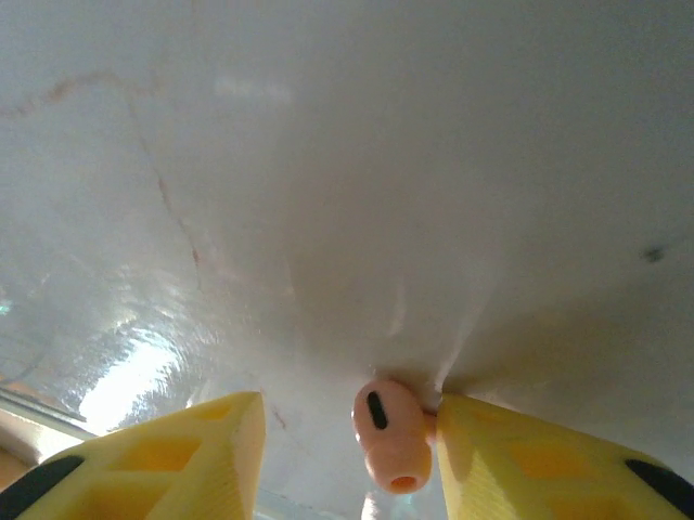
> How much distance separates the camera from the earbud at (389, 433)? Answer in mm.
roughly 82 mm
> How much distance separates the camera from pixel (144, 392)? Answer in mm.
roughly 171 mm
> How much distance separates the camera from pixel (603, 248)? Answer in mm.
roughly 52 mm
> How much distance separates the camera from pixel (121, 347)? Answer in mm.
roughly 138 mm
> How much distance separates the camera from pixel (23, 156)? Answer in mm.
roughly 78 mm
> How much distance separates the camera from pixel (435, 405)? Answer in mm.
roughly 97 mm
